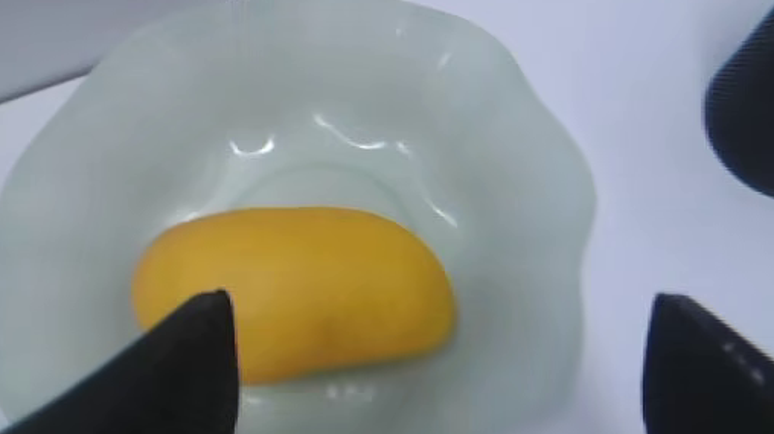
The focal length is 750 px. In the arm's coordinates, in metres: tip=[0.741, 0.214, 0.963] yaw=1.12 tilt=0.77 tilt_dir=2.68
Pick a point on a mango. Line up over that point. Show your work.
Mango: at (334, 288)
Going straight down, the gripper lands at: (425, 422)
Error right in the picture ≈ -0.032 m
Error up in the picture ≈ 0.041 m
Picture right, in the arm's axes = (cos(yaw), sin(yaw)) = (cos(1.12), sin(1.12)) = (0.436, 0.900)
Picture up, in the arm's axes = (-sin(yaw), cos(yaw)) = (-0.900, 0.436)
Move = error right × picture right + error up × picture up = -0.032 × (0.436, 0.900) + 0.041 × (-0.900, 0.436) = (-0.051, -0.011) m
Goal = tip + move = (0.741, 0.214) + (-0.051, -0.011) = (0.690, 0.203) m
Distance to move = √((-0.051)² + (-0.011)²) = 0.052 m
Lined up to begin with (within 0.02 m)? 0.052 ≥ 0.02, so no
